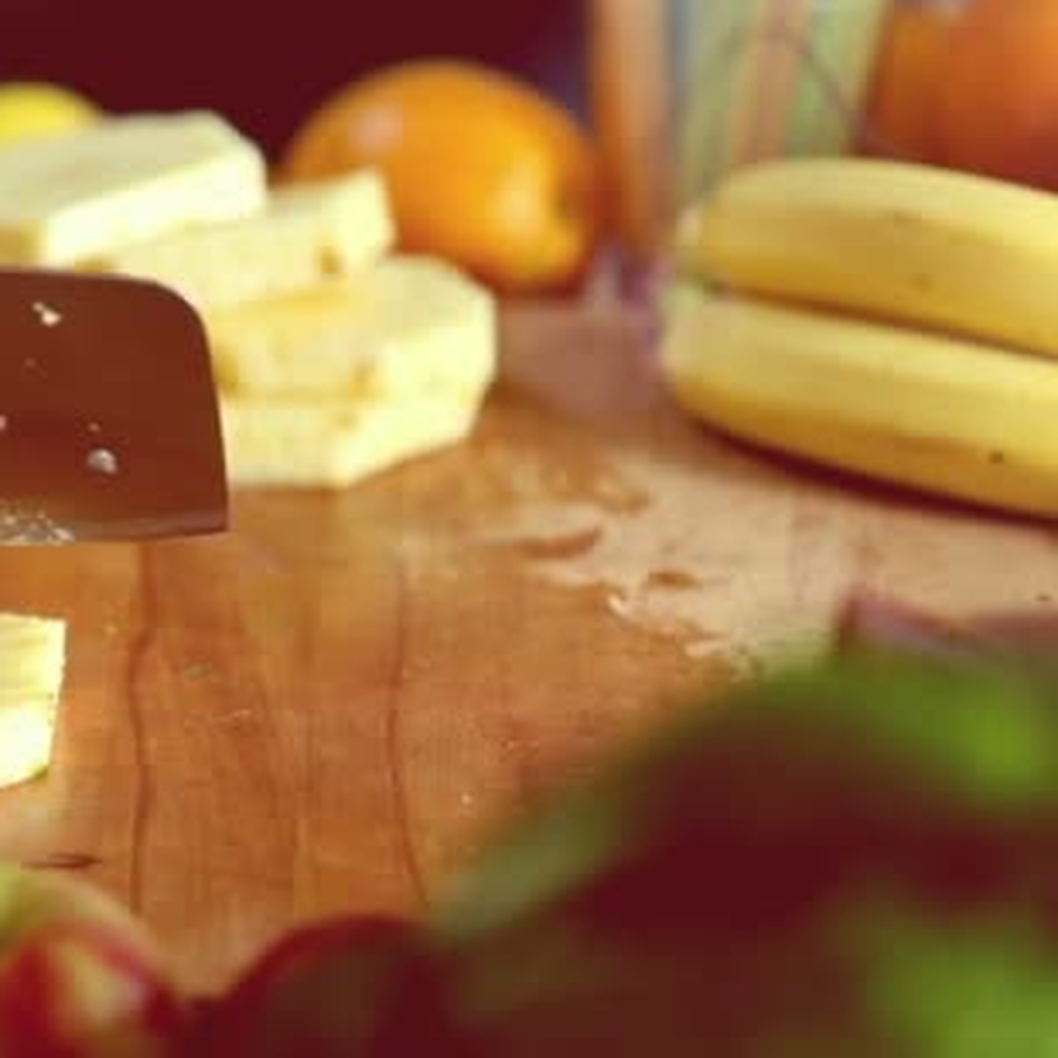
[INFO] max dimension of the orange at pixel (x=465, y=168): 85 mm
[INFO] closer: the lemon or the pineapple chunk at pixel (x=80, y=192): the pineapple chunk
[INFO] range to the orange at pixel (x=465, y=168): 1191 mm
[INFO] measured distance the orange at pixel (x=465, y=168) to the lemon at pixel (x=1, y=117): 155 mm
